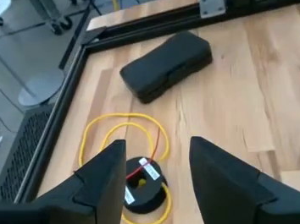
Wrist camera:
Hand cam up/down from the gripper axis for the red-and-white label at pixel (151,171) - Down.
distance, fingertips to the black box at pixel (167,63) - 0.392 metres.
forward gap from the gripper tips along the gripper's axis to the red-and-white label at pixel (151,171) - 0.209 metres.
